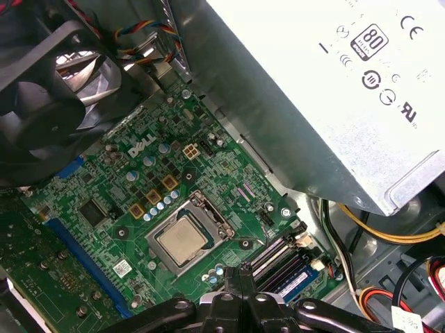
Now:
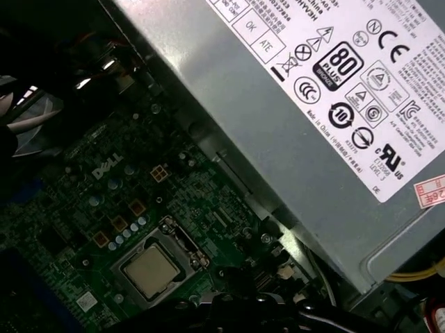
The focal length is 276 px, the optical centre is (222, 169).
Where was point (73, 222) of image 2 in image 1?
[110, 196]
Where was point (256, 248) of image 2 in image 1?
[277, 220]
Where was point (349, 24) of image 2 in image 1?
[377, 10]
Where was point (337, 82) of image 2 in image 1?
[368, 55]
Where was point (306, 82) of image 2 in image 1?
[345, 54]
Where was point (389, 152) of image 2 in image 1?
[407, 108]
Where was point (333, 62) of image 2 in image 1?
[365, 39]
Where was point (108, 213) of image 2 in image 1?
[142, 188]
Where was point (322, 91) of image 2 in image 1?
[357, 61]
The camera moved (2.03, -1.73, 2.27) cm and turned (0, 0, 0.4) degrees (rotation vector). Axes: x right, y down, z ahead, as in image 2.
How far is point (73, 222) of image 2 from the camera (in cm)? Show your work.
Same point in image 1: (110, 196)
Lens distortion: small
Corrected for the turn = (110, 196) rotated by (0, 0, -0.4) degrees = (110, 197)
Disparity in x = 110 - 73 = 37 px
Pixels from centre = 110 - 222 = -112 px
Depth = (focal length · move right - pixels from centre · move ahead) / disparity = (276 · 2.03 - (-112) · 2.27) / 37 = (560.28 - (-254.24)) / 37 = 814.52 / 37 = 22.0 cm
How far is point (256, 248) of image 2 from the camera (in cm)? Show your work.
Same point in image 1: (277, 220)
Lens distortion: small
Corrected for the turn = (277, 220) rotated by (0, 0, -0.4) degrees = (277, 220)
Disparity in y = 220 - 248 = -28 px
Pixels from centre = 220 - 169 = 51 px
Depth = (focal length · move down - pixels from centre · move ahead) / disparity = (276 · (-1.73) - 51 · 2.27) / (-28) = (-477.48 - 115.77) / (-28) = -593.25 / (-28) = 21.2 cm
